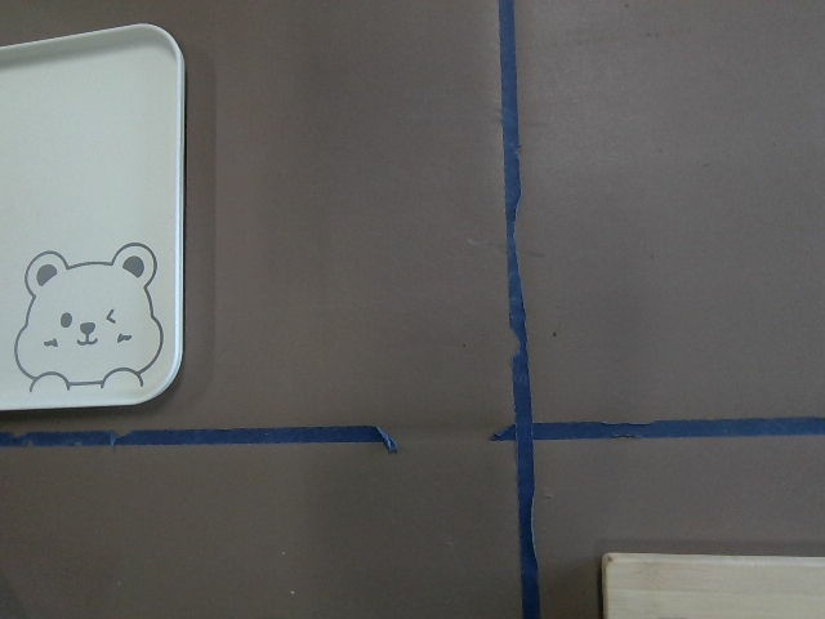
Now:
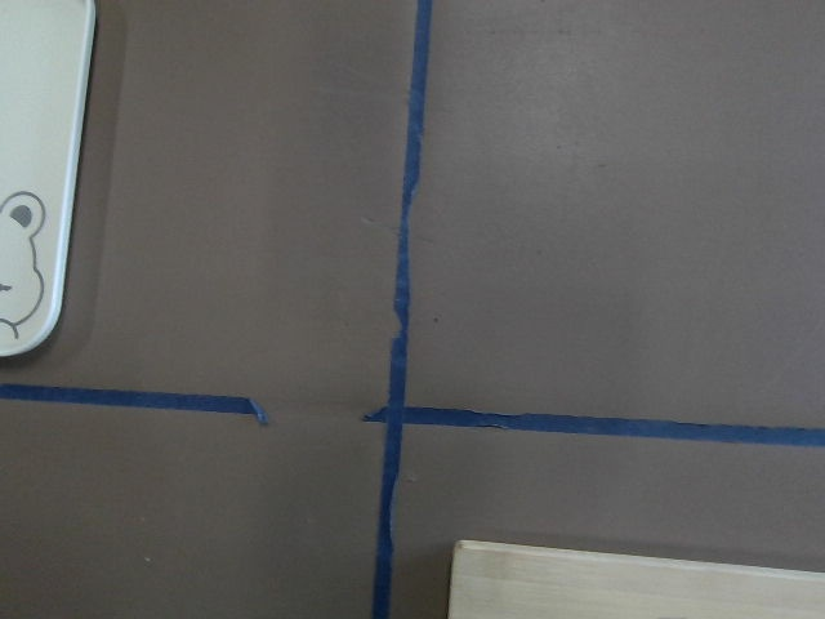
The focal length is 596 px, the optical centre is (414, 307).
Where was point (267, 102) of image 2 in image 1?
[361, 134]
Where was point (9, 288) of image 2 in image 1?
[129, 337]
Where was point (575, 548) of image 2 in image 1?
[725, 553]
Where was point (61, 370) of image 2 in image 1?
[187, 414]
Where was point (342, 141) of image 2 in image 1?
[440, 165]
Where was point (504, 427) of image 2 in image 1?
[637, 436]
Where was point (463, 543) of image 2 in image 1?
[611, 556]
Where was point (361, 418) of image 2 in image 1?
[490, 438]
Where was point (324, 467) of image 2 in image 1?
[457, 489]
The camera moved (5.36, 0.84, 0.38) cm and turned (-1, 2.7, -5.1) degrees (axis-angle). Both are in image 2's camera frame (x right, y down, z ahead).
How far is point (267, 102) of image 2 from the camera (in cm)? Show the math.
Same point in image 1: (361, 134)
Lens distortion: small
Without the rotation = (361, 134) rotated by (1, -2.7, 5.1) degrees = (348, 116)
Shift in x = 348 - 267 = 81 px
Pixels from centre = 348 - 414 = -66 px
Depth = (focal length × move right - pixels from centre × move ahead) / shift = (596 × 5.36 - (-66) × 0.38) / 81 = (3194.56 - (-25.08)) / 81 = 3219.64 / 81 = 39.7 cm
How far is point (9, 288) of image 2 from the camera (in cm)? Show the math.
Same point in image 1: (129, 337)
Lens distortion: small
Without the rotation = (129, 337) rotated by (1, -2.7, 5.1) degrees = (93, 300)
Shift in x = 93 - 9 = 84 px
Pixels from centre = 93 - 414 = -321 px
Depth = (focal length × move right - pixels from centre × move ahead) / shift = (596 × 5.36 - (-321) × 0.38) / 84 = (3194.56 - (-121.98)) / 84 = 3316.54 / 84 = 39.5 cm
